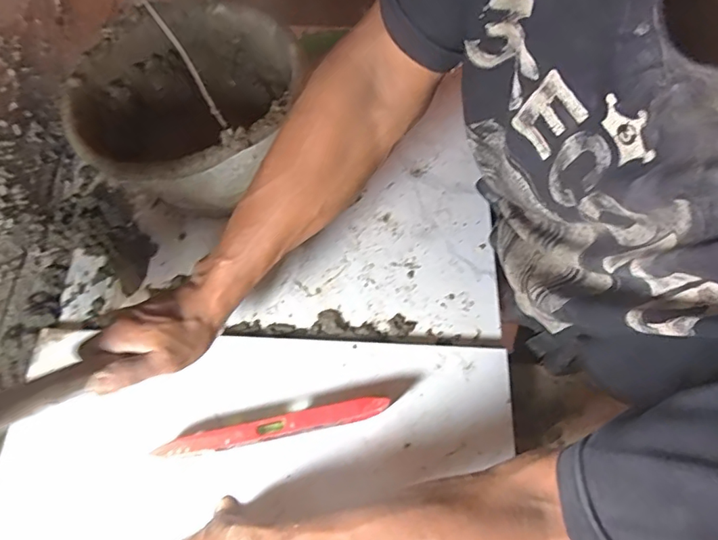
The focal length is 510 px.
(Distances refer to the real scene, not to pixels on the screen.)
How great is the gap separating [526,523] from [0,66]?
620 mm

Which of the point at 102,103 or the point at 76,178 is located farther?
the point at 76,178

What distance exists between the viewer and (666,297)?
0.887 feet

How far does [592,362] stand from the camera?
15.52 inches

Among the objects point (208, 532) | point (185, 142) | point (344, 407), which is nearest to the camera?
point (208, 532)

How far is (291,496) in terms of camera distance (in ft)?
1.587

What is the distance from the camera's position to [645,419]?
0.226m

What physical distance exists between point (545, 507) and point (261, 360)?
1.127ft

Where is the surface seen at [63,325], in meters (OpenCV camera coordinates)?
(-0.325, 0.061, 0.562)

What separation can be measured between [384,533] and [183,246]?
0.427m

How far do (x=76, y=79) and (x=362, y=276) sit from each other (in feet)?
1.183

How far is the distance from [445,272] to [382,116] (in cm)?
26.3

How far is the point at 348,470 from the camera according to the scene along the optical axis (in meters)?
0.495

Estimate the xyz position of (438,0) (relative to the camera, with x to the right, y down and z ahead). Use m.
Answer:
(0.047, -0.159, 0.300)

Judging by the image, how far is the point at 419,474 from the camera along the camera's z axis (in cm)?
48.8

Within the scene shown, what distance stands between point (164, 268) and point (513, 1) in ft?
1.525

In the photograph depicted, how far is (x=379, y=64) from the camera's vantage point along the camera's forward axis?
35.8 centimetres

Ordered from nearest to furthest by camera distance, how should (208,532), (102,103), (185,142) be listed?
1. (208,532)
2. (102,103)
3. (185,142)

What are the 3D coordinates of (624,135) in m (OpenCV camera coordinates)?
(0.138, -0.070, 0.263)

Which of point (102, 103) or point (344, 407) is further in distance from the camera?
point (102, 103)

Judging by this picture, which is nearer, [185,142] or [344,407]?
[344,407]

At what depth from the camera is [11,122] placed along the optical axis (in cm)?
53.4

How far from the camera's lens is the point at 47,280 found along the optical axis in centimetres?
58.8
